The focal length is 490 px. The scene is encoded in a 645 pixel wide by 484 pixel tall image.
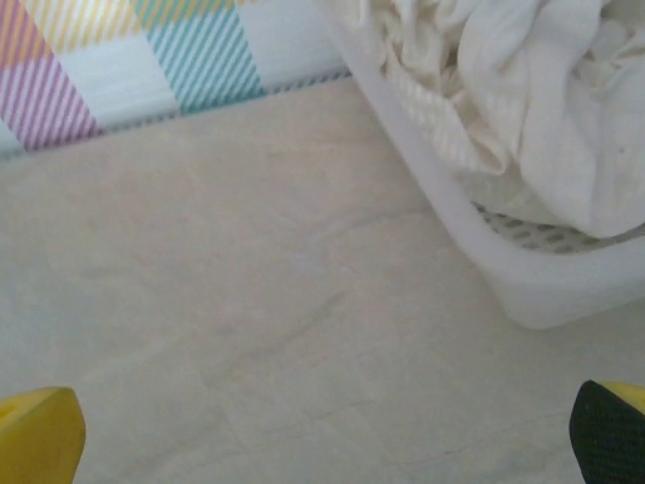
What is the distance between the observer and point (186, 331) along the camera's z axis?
0.305 meters

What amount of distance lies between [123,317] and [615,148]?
1.022 ft

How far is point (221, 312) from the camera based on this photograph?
1.014 ft

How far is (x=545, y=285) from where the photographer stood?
0.540 feet

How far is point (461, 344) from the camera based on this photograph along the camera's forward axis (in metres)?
0.263

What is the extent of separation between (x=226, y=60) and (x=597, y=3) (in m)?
0.311

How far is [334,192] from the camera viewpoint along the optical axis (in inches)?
14.11

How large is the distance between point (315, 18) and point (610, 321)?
0.348m

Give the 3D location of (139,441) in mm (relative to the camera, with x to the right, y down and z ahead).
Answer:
(-97, 106, 264)

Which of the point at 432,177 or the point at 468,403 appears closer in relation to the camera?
the point at 432,177

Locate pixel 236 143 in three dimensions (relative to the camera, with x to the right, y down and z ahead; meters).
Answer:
(-0.074, -0.085, 0.423)

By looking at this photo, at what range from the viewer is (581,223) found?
9.89 inches

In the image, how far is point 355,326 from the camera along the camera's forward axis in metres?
0.283

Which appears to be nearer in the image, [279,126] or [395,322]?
[395,322]

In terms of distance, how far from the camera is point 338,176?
369 millimetres

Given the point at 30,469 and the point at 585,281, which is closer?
the point at 30,469

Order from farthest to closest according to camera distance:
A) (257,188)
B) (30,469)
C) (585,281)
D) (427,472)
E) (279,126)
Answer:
(279,126)
(257,188)
(427,472)
(585,281)
(30,469)

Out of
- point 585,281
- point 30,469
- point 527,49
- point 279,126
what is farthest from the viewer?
point 279,126

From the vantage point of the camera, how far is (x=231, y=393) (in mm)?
272

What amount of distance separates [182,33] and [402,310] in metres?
0.328

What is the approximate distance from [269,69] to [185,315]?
27.1cm

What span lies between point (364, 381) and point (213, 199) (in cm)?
19.2

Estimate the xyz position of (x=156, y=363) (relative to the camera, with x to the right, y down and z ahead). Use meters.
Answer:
(-0.099, 0.072, 0.295)
